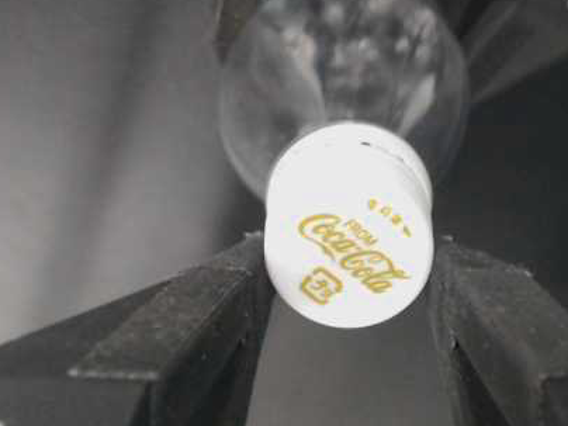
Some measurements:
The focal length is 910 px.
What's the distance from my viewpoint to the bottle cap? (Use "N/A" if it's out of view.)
I'd estimate 175mm.
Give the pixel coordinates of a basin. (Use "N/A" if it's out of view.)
N/A
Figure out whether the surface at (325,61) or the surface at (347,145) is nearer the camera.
The surface at (347,145), I think.
